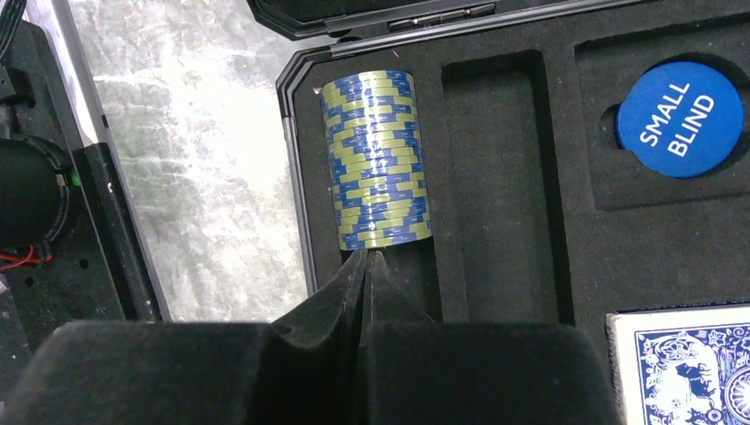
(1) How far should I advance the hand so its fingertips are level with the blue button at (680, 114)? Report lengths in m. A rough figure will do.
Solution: 0.05 m forward.
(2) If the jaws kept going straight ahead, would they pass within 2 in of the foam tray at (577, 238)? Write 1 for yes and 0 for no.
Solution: 0
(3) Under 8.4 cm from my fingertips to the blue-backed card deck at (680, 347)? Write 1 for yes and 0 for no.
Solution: 0
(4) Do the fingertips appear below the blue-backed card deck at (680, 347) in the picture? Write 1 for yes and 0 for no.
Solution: 0.
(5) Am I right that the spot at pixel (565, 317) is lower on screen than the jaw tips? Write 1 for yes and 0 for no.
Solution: 1.
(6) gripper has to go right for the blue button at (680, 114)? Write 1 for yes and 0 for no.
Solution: 1
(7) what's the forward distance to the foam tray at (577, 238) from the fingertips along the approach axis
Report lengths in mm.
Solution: I'd say 7 mm.
